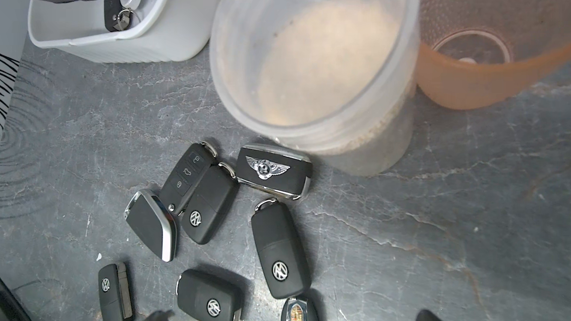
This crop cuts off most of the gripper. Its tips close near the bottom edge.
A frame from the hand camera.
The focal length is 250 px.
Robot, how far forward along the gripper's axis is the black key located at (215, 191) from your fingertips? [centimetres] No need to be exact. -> 12 cm
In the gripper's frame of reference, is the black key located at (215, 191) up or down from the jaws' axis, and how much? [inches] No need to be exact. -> 1 in down
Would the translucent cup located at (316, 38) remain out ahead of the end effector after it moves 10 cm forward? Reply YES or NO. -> NO
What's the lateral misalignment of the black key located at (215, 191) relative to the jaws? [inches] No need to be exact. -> 3 in to the left
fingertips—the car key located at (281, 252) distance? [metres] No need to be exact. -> 0.09 m
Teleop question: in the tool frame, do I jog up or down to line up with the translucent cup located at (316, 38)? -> up
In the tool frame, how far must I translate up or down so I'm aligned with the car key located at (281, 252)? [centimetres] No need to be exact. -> 4 cm down
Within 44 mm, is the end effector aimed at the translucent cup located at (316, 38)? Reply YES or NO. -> NO
